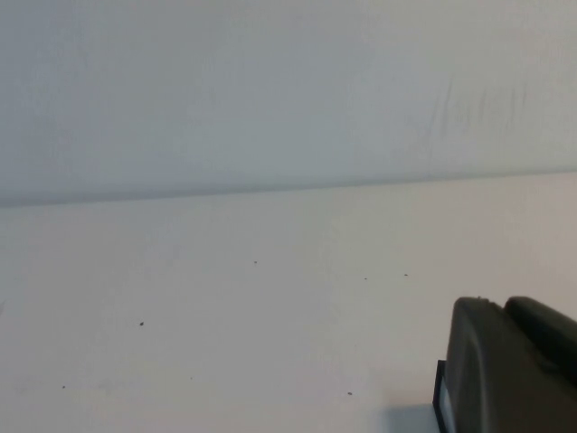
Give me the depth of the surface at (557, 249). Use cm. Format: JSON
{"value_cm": 56}
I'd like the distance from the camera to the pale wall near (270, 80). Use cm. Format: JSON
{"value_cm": 63}
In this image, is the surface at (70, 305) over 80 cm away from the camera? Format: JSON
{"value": false}
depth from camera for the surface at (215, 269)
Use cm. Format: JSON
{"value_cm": 51}
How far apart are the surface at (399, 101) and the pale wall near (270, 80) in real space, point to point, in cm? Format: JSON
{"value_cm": 16}
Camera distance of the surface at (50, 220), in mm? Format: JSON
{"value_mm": 607}
